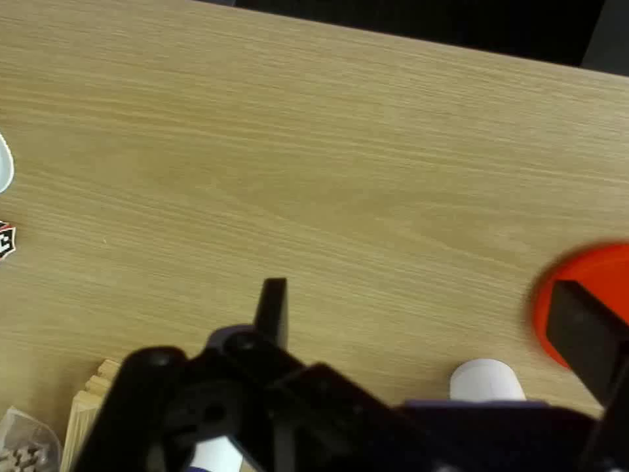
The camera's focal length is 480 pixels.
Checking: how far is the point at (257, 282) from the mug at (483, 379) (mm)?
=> 229 mm
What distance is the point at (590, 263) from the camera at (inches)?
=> 15.6 in
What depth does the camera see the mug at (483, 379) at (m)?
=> 0.432 m
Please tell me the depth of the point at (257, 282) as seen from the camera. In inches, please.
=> 18.4 in
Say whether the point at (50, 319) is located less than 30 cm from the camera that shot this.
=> no
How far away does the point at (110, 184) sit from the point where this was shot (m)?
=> 0.451 m
